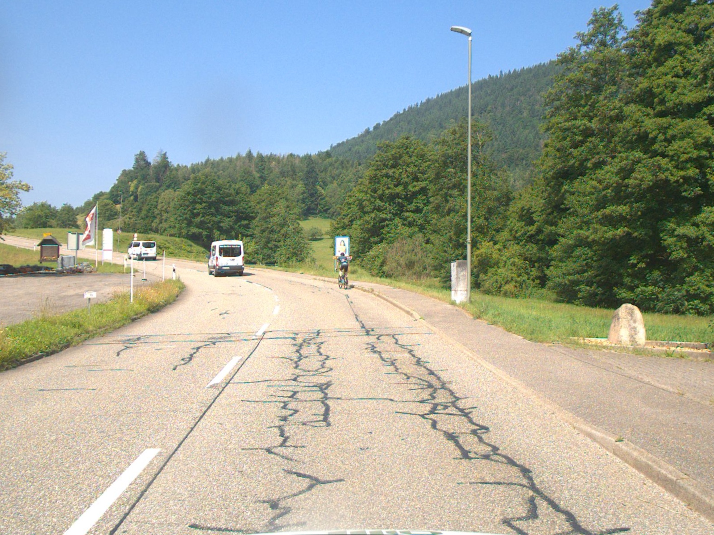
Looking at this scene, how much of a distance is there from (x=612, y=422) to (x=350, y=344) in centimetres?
694

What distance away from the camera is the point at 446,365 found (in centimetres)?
1034

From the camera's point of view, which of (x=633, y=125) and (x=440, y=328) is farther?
(x=633, y=125)

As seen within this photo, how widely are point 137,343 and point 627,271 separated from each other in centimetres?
3769

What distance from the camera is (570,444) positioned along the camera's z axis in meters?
5.87

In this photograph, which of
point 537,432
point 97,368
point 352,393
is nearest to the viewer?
point 537,432

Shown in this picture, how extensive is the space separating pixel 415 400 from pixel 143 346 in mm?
7624

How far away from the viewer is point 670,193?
4336cm

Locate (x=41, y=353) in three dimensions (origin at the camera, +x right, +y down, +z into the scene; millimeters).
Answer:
(-5579, 1454, 12676)

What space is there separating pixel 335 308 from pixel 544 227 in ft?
140

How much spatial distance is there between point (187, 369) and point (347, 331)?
5.14 m

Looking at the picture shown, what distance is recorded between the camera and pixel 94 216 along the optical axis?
61.7 meters

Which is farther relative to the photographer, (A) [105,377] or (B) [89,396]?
(A) [105,377]

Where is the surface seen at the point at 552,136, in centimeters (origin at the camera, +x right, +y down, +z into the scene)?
(1654, -1054, 6114)

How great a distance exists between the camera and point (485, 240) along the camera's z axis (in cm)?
6512

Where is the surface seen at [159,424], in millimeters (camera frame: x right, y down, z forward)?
(-1872, 1422, 6831)

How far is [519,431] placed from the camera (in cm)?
639

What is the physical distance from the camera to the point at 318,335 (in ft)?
47.0

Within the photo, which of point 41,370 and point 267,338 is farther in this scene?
point 267,338

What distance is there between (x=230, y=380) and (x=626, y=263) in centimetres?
4194

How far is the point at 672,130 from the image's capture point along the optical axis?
40.6 m

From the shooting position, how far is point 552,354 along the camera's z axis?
11.0 metres

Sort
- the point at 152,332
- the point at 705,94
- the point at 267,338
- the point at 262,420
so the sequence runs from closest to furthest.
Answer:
the point at 262,420, the point at 267,338, the point at 152,332, the point at 705,94
